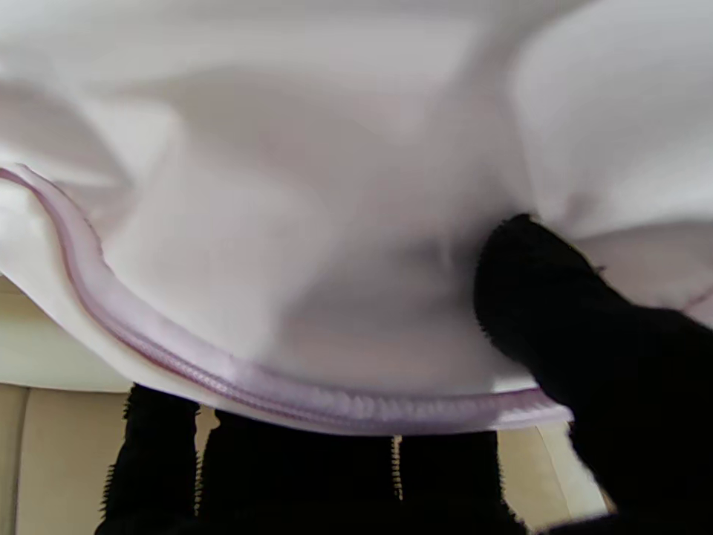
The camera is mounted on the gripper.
If you measured straight from the point at (314, 216) to the point at (499, 142) with a ruler, what would you get? Answer in a sentence.
=> My estimate is 4.6 cm.
Distance of the point at (314, 216) from the lens? Tell me briefly.
=> Close to 9.6 cm.
What's the depth to the point at (216, 120)? Tell me briefly.
=> 8.6 cm.
Estimate the real-world distance between the point at (531, 138) and the point at (216, 120). Answer in a sentence.
=> They're about 7.0 cm apart.
Is the separation between the point at (405, 294) and the camera under 19 cm?
=> Yep.
Say the depth of the point at (388, 82). Tell me briefly.
=> Estimated at 8.5 cm.
the depth at the point at (499, 142)? Tell me briefly.
=> 9.2 cm.
